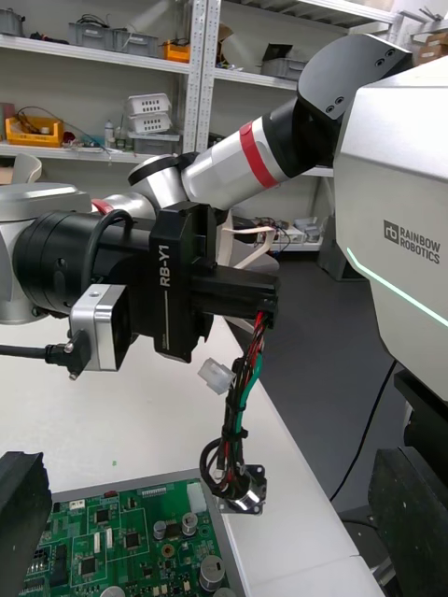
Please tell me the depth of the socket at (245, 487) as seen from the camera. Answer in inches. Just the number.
9.3
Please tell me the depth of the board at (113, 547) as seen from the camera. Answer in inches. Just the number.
11.4
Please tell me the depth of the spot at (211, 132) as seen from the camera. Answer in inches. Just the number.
118.6
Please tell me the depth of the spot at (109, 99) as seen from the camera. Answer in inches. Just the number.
107.7
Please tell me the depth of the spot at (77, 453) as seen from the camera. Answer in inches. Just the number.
21.2
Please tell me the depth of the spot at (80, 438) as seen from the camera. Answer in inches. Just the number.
22.2
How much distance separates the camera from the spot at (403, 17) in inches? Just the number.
105.1
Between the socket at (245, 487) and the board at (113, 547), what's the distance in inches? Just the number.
5.4
